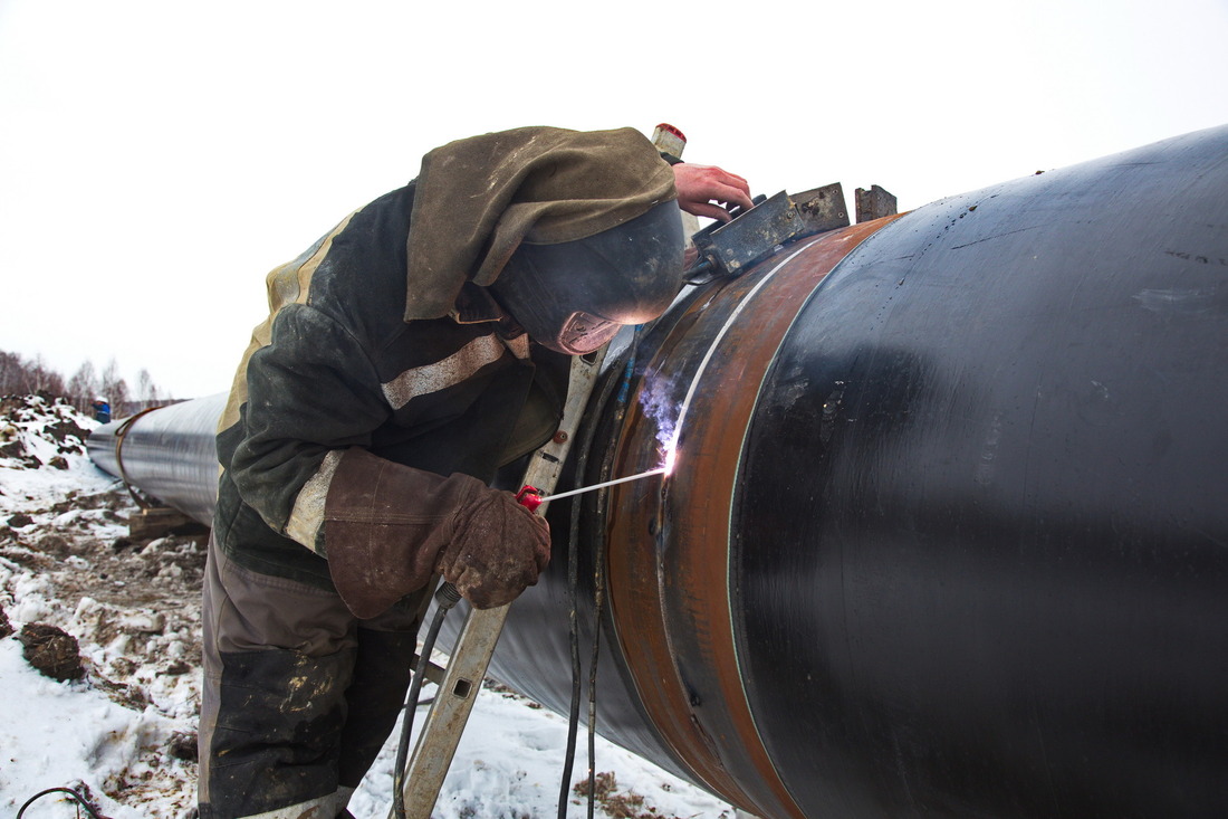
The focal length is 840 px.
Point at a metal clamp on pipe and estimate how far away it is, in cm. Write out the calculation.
Pixel: (765, 230)
Endpoints: (687, 270), (843, 196)
Span in pixels = √((843 - 687)² + (270 - 196)²) = 173 px
Physical span ≈ 29.6 cm
Depth = focal length · physical span / span in pixels = 840 · 29.6 / 173 = 143.7 cm
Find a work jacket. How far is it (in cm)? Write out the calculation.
Pixel: (368, 390)
Endpoints: (213, 515), (490, 297)
Span in pixels = √((490 - 213)² + (515 - 297)²) = 352 px
Physical span ≈ 54.4 cm
Depth = focal length · physical span / span in pixels = 840 · 54.4 / 352 = 129.8 cm
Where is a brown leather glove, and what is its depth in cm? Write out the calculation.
Pixel: (425, 534)
Endpoints: (324, 520), (548, 553)
Span in pixels = √((548 - 324)² + (553 - 520)²) = 226 px
Physical span ≈ 33.5 cm
Depth = focal length · physical span / span in pixels = 840 · 33.5 / 226 = 124.5 cm
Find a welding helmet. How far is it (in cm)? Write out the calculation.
Pixel: (596, 281)
Endpoints: (510, 313), (682, 246)
Span in pixels = √((682 - 510)² + (313 - 246)²) = 185 px
Physical span ≈ 27.1 cm
Depth = focal length · physical span / span in pixels = 840 · 27.1 / 185 = 123.0 cm
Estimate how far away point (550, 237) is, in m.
1.198
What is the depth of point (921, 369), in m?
0.930
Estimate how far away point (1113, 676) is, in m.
0.767
